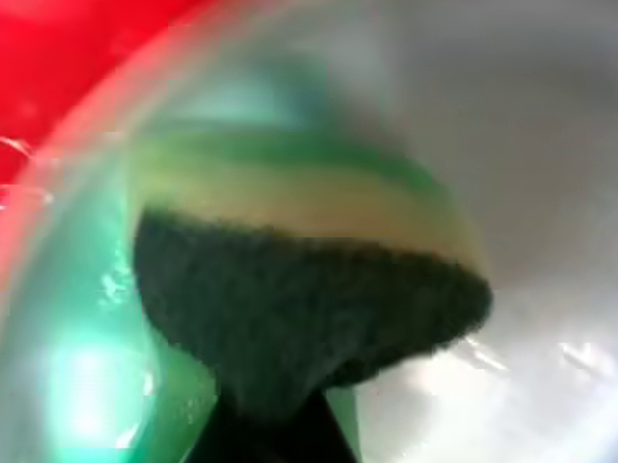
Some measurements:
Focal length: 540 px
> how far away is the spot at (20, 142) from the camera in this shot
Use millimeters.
81 mm or so.
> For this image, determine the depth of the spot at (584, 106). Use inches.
4.1 in from the camera.
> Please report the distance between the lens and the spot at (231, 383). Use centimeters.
Close to 8.1 cm.
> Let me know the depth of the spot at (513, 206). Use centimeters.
Depth: 11.0 cm.
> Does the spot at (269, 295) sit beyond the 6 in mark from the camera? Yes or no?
no
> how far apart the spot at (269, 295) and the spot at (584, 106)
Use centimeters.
Estimated: 7.1 cm.
